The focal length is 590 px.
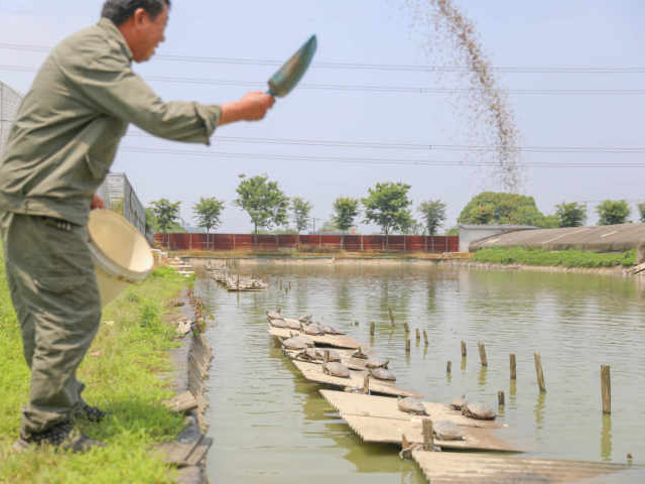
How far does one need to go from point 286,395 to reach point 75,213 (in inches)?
266

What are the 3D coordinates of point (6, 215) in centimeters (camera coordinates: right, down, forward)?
(-151, -13, 280)

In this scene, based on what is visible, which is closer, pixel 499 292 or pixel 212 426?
pixel 212 426

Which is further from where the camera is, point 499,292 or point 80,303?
point 499,292

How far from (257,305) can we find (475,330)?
27.3 feet

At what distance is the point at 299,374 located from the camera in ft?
34.7

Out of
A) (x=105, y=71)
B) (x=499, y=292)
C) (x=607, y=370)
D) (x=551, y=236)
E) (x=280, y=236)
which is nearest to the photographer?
(x=105, y=71)

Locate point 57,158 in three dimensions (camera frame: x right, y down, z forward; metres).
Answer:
(-1.24, -0.39, 2.76)

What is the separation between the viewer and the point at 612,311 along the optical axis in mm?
19923

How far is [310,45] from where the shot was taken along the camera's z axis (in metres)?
3.05

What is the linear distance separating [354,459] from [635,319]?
14.7 m

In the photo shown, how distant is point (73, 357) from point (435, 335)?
43.4 ft

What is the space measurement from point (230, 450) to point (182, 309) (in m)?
6.19

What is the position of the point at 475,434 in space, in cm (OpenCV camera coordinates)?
(180, 226, 705)

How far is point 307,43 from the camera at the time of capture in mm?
3046

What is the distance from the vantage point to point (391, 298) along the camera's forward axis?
78.2 feet

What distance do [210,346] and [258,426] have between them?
5.45 meters

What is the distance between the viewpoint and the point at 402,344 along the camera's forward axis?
14.1m

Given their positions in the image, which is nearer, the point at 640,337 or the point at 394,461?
the point at 394,461

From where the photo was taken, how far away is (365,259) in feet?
179

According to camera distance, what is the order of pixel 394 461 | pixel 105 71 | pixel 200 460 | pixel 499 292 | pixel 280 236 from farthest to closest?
1. pixel 280 236
2. pixel 499 292
3. pixel 394 461
4. pixel 200 460
5. pixel 105 71

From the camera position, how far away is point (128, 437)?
3.24 meters

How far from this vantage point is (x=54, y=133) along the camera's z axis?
276 centimetres
